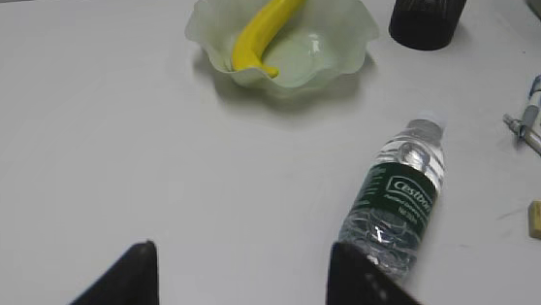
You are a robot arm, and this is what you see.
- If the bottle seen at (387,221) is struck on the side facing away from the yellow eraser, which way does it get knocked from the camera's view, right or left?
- Right
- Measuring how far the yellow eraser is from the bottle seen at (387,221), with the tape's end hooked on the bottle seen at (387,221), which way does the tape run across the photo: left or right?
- Right
